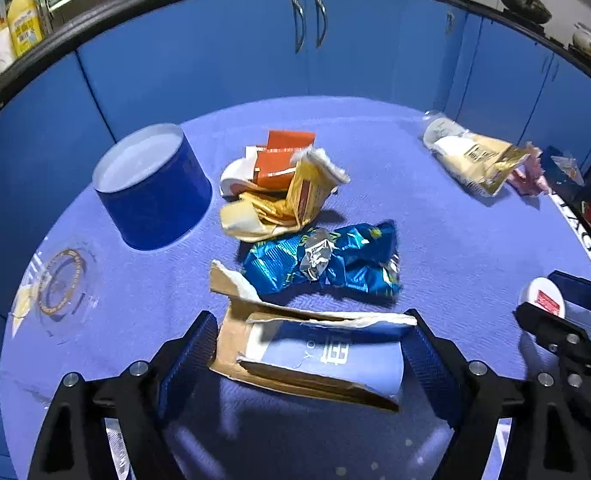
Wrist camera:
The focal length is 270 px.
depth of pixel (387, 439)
0.094 meters.
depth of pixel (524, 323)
0.110 meters.
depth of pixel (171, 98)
0.317 meters.
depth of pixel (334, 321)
0.100 meters.
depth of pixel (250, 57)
0.356 meters.
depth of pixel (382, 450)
0.091 meters.
